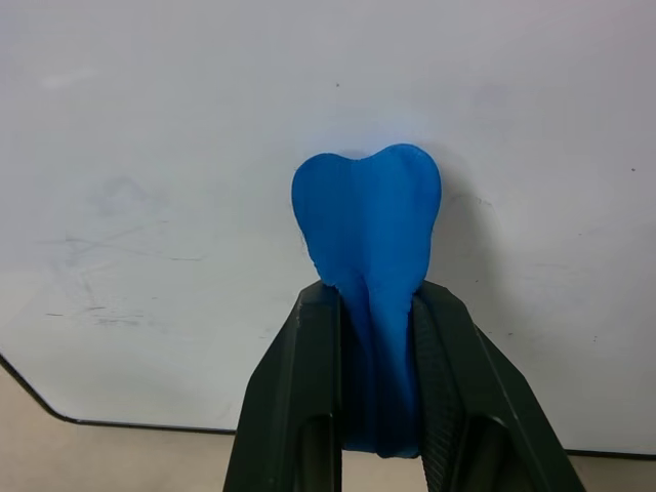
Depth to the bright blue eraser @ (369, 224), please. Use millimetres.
90 millimetres or so.

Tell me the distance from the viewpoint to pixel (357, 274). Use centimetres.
8.8 centimetres.

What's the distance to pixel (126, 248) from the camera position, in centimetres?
12.4 centimetres, roughly.

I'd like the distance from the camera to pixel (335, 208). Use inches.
3.6 inches, roughly.

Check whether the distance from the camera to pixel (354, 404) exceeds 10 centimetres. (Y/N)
N.

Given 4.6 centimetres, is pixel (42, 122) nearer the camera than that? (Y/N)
N.

